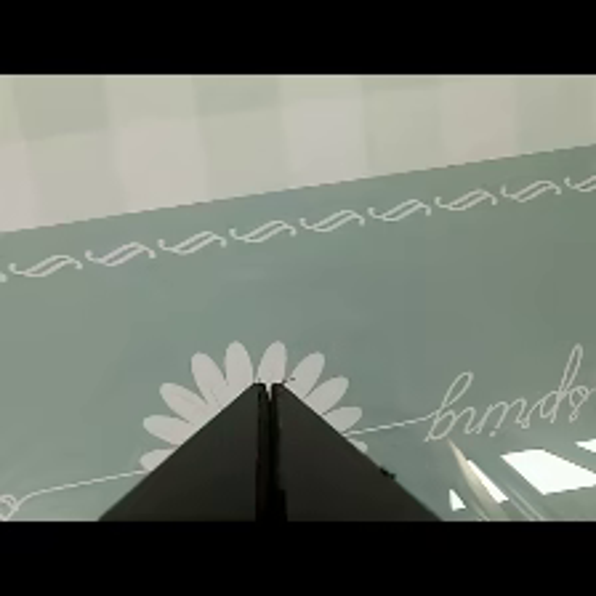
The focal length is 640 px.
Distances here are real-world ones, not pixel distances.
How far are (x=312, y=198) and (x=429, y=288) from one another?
7.7 centimetres

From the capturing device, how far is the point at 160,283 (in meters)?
0.306

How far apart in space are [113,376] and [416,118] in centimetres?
19.3

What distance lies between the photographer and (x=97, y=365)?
1.022ft

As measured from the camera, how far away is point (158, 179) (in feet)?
0.969

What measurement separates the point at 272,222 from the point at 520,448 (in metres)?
0.189

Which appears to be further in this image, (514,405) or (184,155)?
(514,405)

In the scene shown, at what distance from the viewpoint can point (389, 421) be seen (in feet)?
1.120

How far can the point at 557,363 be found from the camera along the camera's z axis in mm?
347

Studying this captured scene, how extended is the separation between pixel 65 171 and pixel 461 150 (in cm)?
18.8

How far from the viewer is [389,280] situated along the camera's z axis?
323 mm

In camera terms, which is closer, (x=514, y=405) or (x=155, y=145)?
(x=155, y=145)

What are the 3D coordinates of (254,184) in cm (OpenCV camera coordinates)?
(-1.1, -5.8, 30.2)

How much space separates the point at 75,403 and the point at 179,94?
15.6cm

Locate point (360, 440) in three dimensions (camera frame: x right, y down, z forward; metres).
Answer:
(0.044, 0.071, 0.341)

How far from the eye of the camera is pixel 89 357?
0.310 meters

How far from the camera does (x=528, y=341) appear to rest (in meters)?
0.342

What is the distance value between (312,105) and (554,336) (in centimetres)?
17.8

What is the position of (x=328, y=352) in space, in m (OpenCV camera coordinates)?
(0.026, 0.023, 0.327)

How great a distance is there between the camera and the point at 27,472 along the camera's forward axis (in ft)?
1.047
